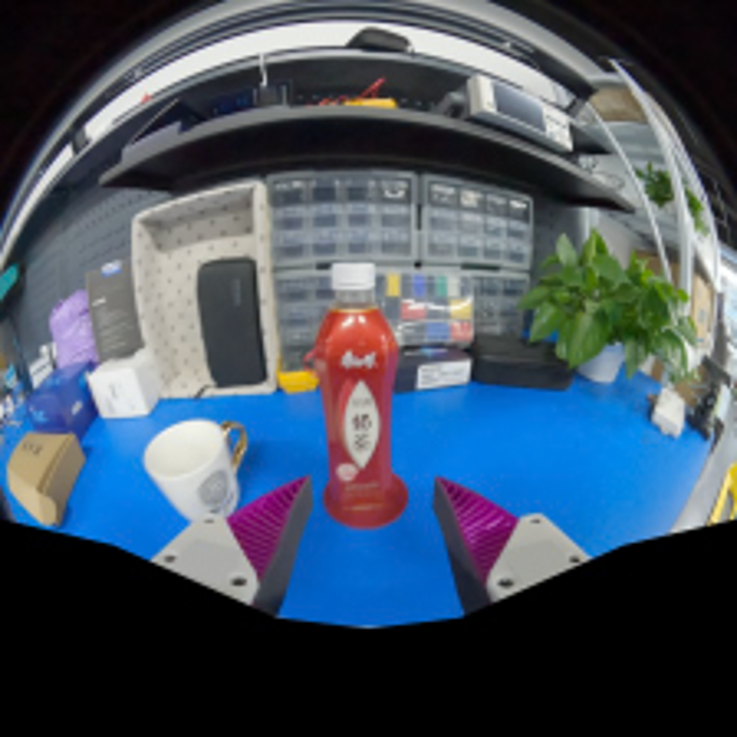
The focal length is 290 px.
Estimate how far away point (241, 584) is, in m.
0.060
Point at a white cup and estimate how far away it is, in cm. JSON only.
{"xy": [208, 478], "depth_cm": 20.1}
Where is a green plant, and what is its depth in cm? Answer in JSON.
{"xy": [593, 304], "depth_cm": 35.3}
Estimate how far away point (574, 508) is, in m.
0.227
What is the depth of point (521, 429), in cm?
37.2
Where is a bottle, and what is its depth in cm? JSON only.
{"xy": [353, 353], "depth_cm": 20.9}
